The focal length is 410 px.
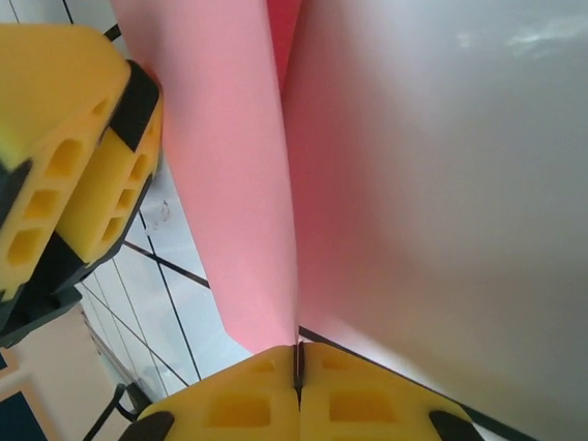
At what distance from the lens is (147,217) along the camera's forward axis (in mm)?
195

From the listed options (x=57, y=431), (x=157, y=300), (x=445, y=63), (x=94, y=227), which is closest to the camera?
(x=445, y=63)

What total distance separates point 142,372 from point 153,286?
200 millimetres

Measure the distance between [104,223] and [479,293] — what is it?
0.11 m

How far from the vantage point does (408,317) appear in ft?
0.29

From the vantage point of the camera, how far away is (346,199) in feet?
0.29

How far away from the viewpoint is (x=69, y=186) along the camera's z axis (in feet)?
0.31

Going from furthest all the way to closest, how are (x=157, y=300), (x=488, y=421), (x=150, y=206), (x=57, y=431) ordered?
1. (x=57, y=431)
2. (x=157, y=300)
3. (x=150, y=206)
4. (x=488, y=421)

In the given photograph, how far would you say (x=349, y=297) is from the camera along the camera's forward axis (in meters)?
0.10

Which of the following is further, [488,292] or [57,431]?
[57,431]

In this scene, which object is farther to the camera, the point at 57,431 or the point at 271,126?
the point at 57,431

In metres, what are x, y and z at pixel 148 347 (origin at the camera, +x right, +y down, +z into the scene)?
(-0.114, 0.099, 0.319)

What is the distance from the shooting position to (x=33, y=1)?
20.3 centimetres

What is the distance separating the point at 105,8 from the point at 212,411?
5.50 inches

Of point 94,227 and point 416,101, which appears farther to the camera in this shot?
point 94,227

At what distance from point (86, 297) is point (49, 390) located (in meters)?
0.22

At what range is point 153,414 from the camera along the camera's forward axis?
0.209 ft

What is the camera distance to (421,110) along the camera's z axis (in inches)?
2.61

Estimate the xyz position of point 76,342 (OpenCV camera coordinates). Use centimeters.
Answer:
(-33.2, 18.5, 61.6)

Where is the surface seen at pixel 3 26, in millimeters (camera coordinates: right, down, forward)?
(-61, -41, 85)

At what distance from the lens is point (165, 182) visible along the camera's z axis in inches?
6.38

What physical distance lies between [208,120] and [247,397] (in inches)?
2.79

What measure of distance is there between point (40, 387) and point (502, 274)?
2.315 feet
